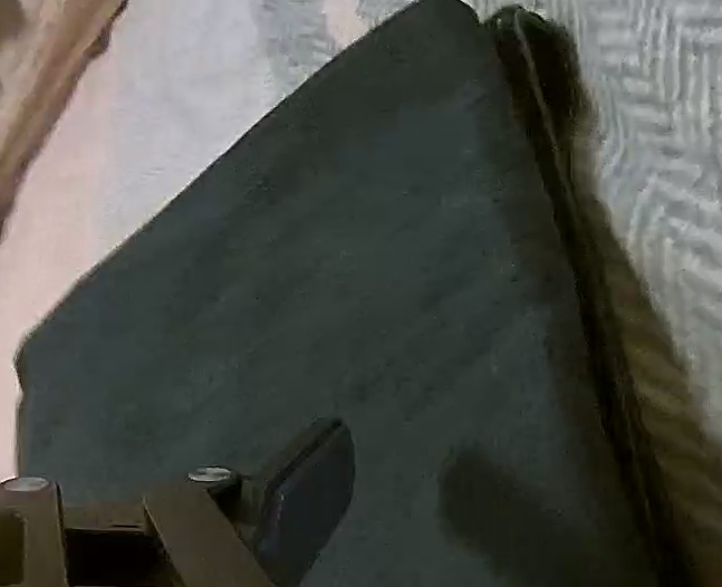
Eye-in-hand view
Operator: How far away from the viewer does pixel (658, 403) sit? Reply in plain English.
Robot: The camera is 16.5 centimetres from pixel (658, 403).
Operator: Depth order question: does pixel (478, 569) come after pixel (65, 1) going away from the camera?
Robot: No.
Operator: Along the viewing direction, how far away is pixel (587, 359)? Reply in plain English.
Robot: Roughly 16.7 centimetres from the viewpoint.
